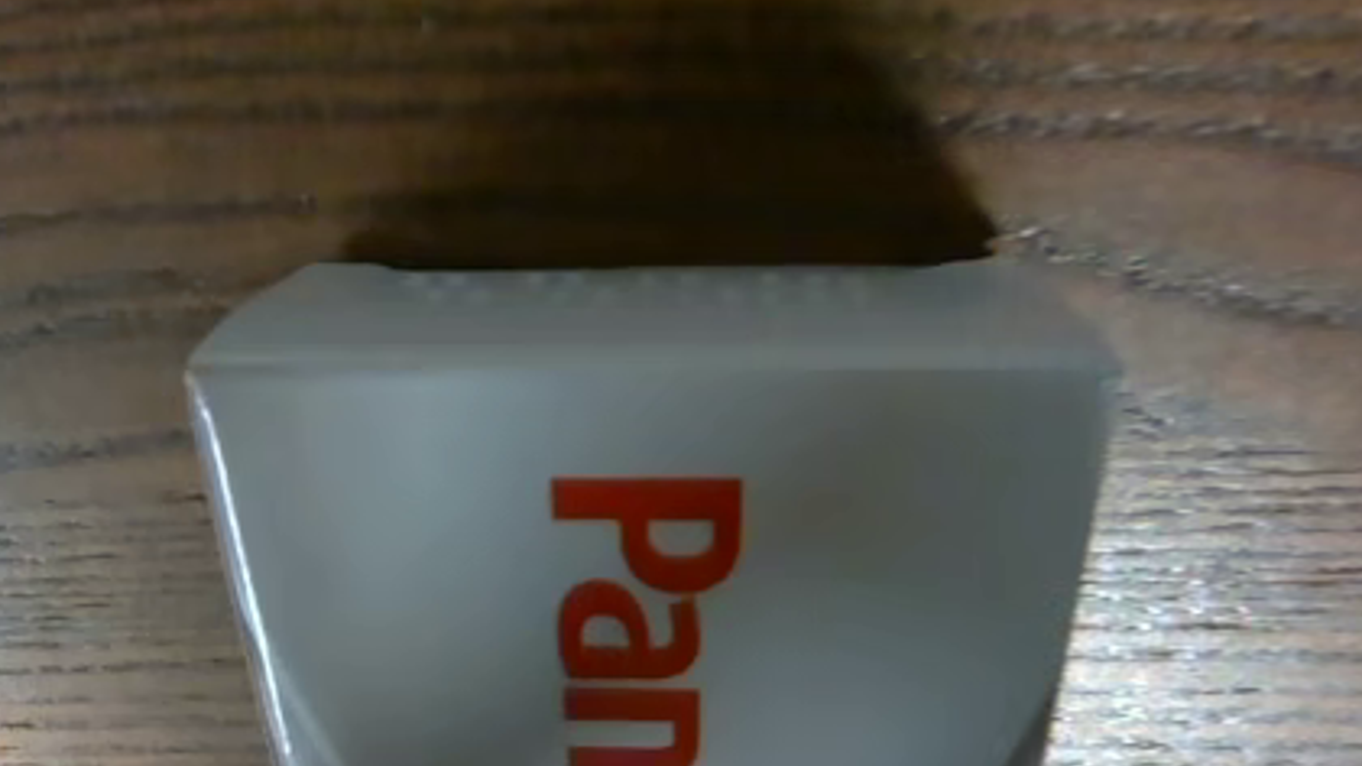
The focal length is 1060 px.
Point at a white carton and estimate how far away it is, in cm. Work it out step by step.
Position in the image: (653, 517)
Edges: (264, 692), (1052, 692)
Size in pixels = 1052 - 264 = 788 px
True size ≈ 4.9 cm
Depth = focal length × true size / size in pixels = 1060 × 4.9 / 788 = 6.6 cm
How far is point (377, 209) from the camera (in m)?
0.08
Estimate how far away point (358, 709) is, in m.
0.07
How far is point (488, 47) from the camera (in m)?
0.07
